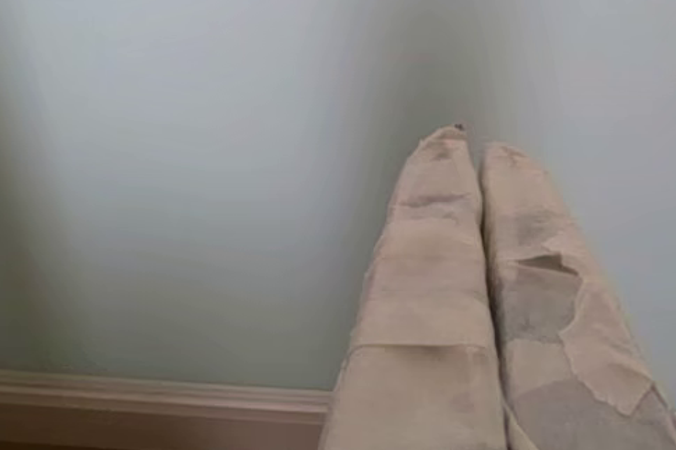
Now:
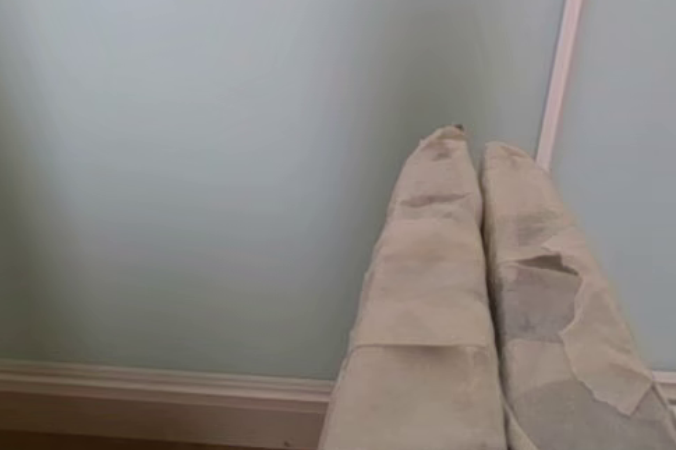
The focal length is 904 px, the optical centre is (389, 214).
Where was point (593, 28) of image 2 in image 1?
[599, 32]
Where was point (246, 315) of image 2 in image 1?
[245, 324]
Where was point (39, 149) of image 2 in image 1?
[34, 156]
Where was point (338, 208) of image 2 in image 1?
[339, 215]
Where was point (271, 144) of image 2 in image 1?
[270, 150]
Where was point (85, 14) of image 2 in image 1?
[81, 18]
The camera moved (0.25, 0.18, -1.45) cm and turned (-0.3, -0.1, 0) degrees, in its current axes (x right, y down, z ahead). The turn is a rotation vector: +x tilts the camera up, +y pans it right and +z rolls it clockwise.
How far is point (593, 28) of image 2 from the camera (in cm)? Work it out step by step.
In image 1: (599, 32)
Lens distortion: small
Without the rotation = (599, 32) rotated by (0.3, 0.1, 0) degrees = (601, 27)
Disparity in x = 601 - 593 = 8 px, too small to triangulate
Depth ≈ 64.7 cm
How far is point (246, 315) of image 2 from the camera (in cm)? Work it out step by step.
In image 1: (245, 324)
Lens distortion: small
Without the rotation = (245, 324) rotated by (0.3, 0.1, 0) degrees = (247, 319)
Disparity in y = 319 - 315 = 4 px, too small to triangulate
Depth ≈ 83.0 cm
